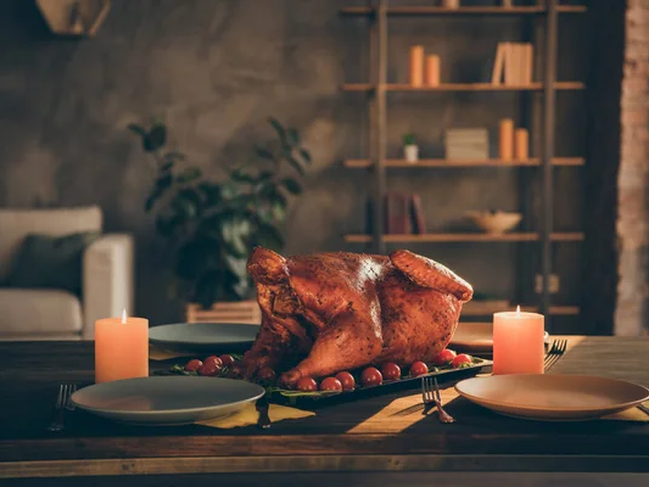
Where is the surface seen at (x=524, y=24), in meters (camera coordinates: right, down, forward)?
(1.02, -1.12, 5.08)

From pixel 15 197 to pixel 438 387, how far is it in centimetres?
399

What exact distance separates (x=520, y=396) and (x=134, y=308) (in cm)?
385

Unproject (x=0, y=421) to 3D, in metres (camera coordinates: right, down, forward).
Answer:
(-0.45, 0.25, 1.37)

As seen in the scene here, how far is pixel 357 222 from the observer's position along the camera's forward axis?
519 cm

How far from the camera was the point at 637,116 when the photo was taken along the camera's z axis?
15.1ft

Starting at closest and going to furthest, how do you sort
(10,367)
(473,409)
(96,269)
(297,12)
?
(473,409)
(10,367)
(96,269)
(297,12)

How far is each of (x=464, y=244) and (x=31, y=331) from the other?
2.27 metres

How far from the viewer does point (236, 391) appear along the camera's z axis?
1.46 metres

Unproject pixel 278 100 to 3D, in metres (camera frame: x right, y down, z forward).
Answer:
(-0.24, -0.74, 5.14)

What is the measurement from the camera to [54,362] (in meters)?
1.84

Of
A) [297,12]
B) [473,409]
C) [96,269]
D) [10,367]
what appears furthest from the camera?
[297,12]

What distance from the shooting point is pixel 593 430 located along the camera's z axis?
134 centimetres

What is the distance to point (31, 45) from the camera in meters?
5.09

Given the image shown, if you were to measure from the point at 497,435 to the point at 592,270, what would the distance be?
3877mm

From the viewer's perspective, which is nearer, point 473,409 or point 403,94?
point 473,409

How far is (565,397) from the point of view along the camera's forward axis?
57.7 inches

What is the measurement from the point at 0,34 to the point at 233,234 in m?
1.67

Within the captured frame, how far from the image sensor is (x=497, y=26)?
16.7ft

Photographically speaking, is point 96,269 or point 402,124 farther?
point 402,124

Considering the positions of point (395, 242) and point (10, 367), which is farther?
point (395, 242)

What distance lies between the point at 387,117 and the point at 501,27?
2.43 feet

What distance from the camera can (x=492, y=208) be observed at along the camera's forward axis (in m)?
5.20
